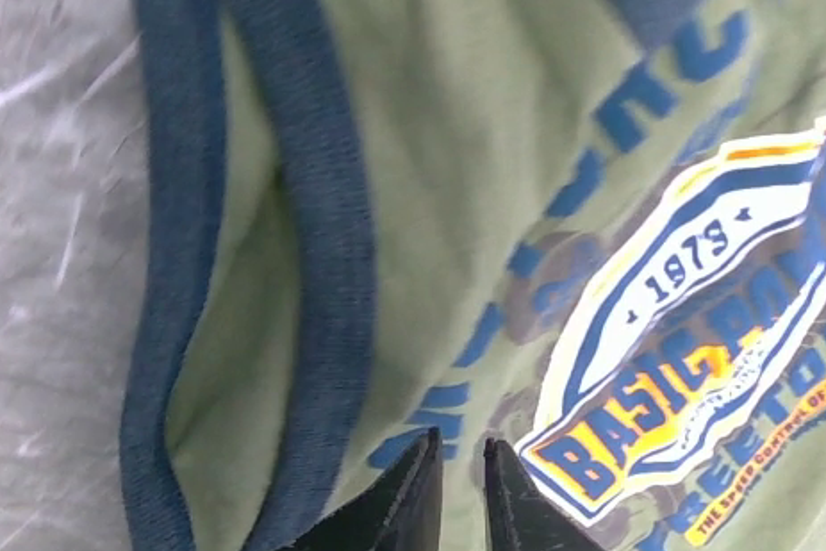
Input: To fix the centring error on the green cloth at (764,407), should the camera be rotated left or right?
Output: right
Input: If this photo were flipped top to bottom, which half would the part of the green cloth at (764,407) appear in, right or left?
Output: right
